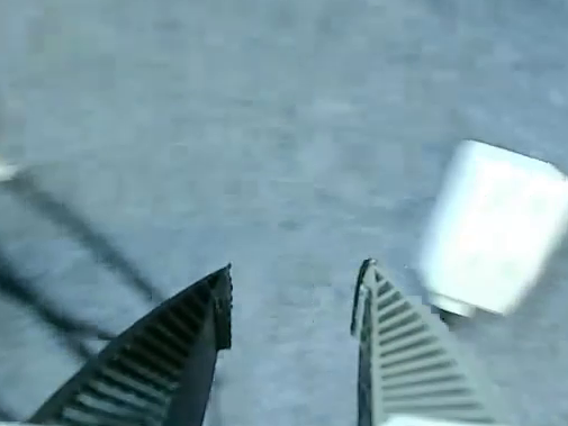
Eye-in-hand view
does the white block at (496, 226) exceed 30 cm in distance from the camera
a: No
b: Yes
a

Estimate the distance between the camera and the point at (153, 408).
a: 4 cm
b: 9 cm
b

In this picture, how far from the camera is the point at (183, 262)?
a: 28 cm
b: 19 cm
b

Which is farther from the spot the photo was taken from, the point at (299, 423) or the point at (532, 250)?
a: the point at (299, 423)
b: the point at (532, 250)
a

Give the depth of the point at (432, 78) relative to the camera.
a: 35 cm
b: 11 cm
c: 16 cm
d: 23 cm
c

